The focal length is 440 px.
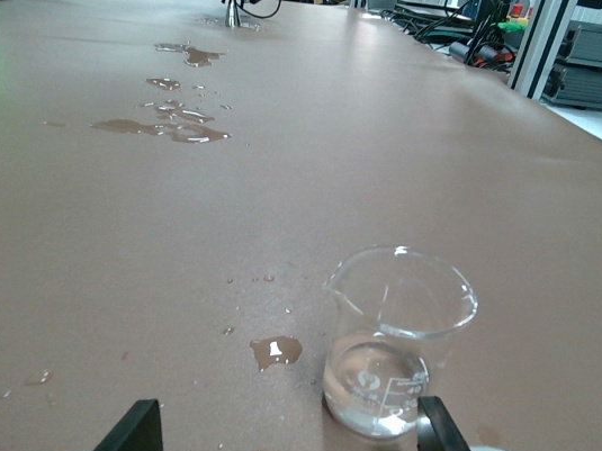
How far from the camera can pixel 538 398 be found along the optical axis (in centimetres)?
18.9

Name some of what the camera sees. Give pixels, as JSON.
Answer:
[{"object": "small glass beaker", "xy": [393, 337]}]

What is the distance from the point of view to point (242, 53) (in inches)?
29.94

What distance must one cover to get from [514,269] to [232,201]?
198 mm

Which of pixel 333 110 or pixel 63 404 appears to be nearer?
pixel 63 404

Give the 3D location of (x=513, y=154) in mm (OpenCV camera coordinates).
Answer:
(228, -76, 458)

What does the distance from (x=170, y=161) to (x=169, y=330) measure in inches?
7.67

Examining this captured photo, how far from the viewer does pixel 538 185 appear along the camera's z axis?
0.397 metres

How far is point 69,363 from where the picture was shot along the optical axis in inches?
7.31

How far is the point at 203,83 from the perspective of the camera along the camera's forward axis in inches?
22.54

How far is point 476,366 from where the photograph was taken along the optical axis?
0.203 meters

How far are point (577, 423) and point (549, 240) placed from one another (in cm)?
16.5

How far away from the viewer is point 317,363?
0.196 meters

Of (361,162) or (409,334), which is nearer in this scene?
(409,334)

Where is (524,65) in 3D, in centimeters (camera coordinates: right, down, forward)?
(33.4, -23.9, 64.2)

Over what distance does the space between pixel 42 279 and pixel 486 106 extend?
1.927 feet

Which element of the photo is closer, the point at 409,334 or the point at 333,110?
the point at 409,334

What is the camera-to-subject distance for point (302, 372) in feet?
0.628
